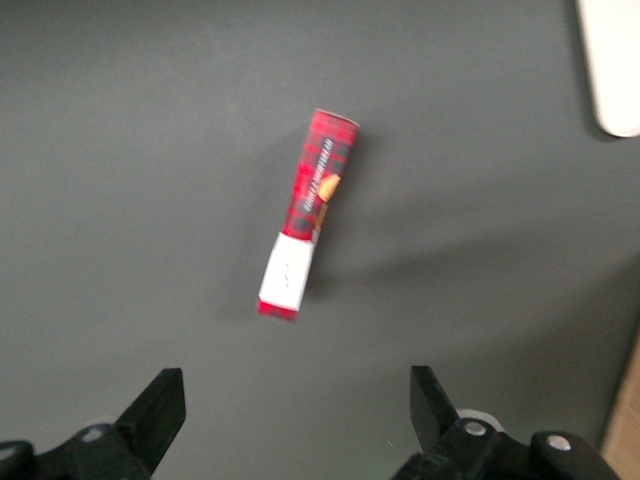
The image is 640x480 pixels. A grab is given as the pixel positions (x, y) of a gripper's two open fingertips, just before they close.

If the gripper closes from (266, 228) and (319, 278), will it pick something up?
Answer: Yes

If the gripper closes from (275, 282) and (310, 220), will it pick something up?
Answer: No

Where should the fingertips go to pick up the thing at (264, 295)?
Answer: [[278, 210], [329, 226]]

